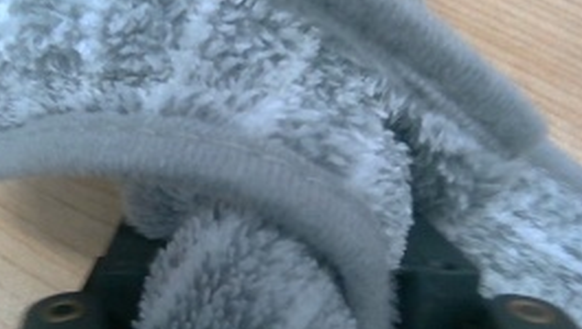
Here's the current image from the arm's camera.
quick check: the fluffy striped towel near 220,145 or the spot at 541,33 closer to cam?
fluffy striped towel near 220,145
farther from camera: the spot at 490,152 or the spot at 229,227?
spot at 490,152
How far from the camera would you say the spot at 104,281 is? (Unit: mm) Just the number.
68
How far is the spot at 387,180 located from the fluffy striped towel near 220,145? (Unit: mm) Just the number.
26
